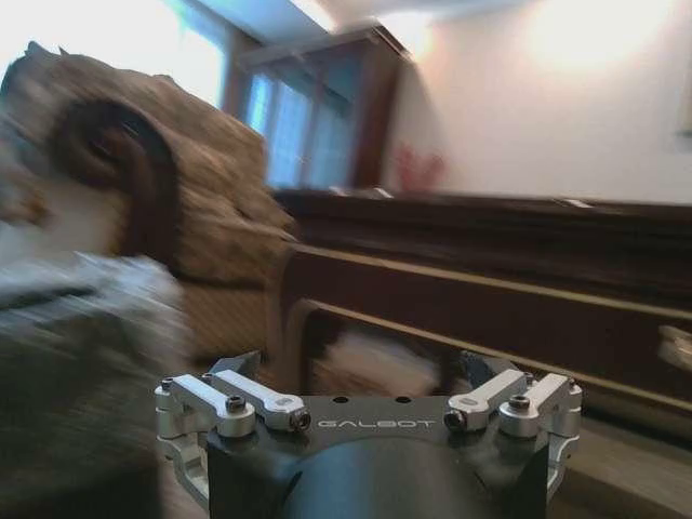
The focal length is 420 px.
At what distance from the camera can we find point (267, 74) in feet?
12.369

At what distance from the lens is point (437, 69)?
10.443ft

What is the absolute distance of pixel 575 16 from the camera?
2.620m

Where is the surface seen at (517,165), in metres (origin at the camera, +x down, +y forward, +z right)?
(-0.621, 2.731, 1.141)

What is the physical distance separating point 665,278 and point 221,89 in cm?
420.9

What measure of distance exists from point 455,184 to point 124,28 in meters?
2.855

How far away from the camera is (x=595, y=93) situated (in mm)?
2503

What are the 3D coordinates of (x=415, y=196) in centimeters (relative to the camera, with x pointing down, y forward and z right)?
(-9.4, 60.8, 10.7)

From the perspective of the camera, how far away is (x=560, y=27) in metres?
2.668

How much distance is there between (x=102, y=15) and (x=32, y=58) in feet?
7.320

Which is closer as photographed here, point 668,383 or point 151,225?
point 668,383

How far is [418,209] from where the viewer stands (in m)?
0.615

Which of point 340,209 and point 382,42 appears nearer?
point 340,209

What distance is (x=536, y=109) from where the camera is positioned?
8.859 ft

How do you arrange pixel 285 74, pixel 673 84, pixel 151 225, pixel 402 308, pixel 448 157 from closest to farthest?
1. pixel 402 308
2. pixel 151 225
3. pixel 673 84
4. pixel 448 157
5. pixel 285 74

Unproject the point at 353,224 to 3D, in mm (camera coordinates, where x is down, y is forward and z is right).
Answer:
(-62, 706, 20)

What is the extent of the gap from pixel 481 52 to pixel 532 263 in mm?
2966

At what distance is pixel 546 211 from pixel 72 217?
973 mm

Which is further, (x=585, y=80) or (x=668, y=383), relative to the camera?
(x=585, y=80)

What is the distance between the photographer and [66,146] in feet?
2.921

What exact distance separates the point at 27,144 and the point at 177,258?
417mm

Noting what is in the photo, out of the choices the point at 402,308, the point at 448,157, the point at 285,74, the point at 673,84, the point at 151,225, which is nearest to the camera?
the point at 402,308

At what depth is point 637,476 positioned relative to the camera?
1071 millimetres
